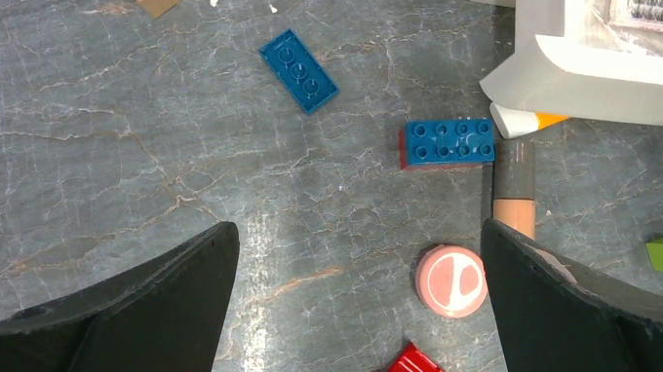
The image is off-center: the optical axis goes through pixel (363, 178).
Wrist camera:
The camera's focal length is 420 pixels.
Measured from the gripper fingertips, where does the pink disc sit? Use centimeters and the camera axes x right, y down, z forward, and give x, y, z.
(6.8, 5.5, 17.1)

